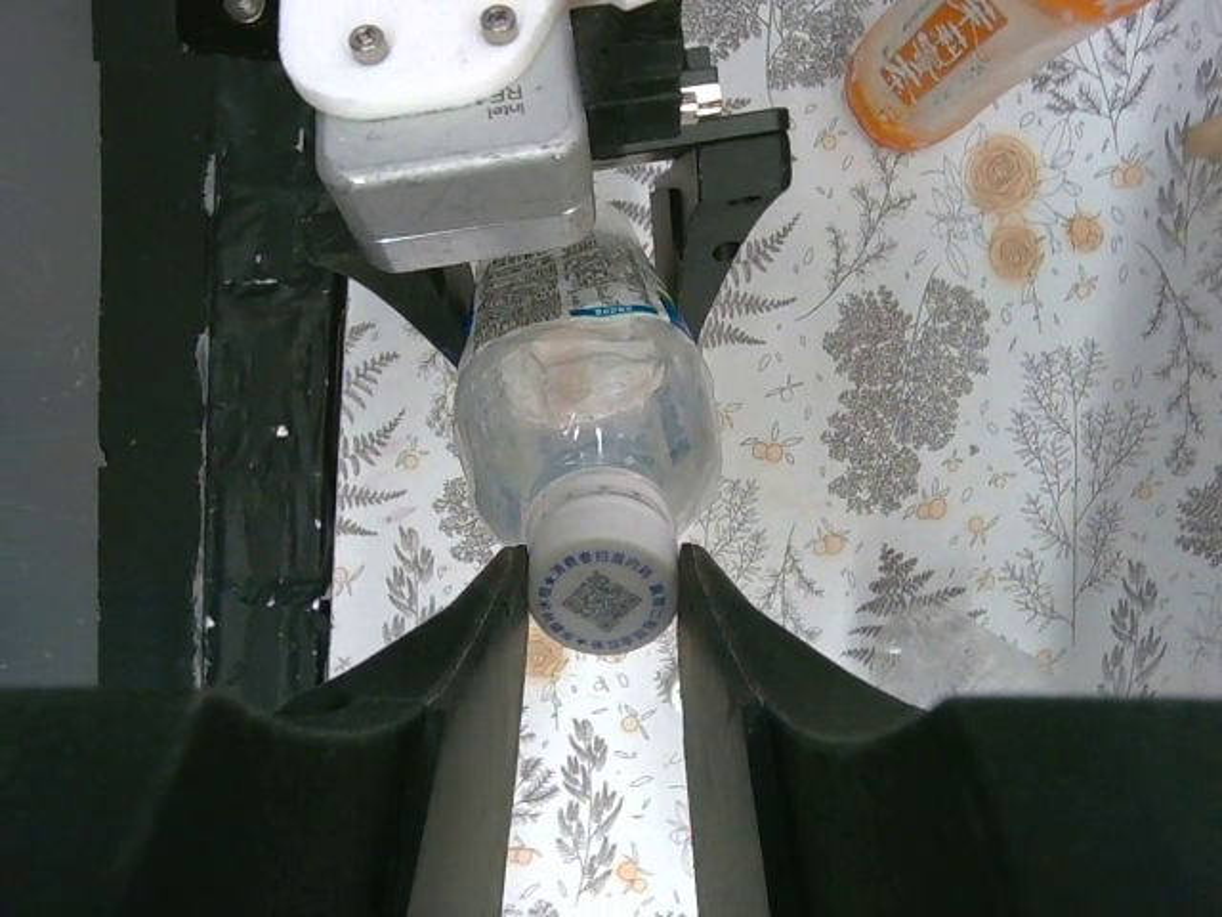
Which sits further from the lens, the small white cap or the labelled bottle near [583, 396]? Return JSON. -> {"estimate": "labelled bottle"}
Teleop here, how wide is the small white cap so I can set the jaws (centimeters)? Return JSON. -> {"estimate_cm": 2.7}
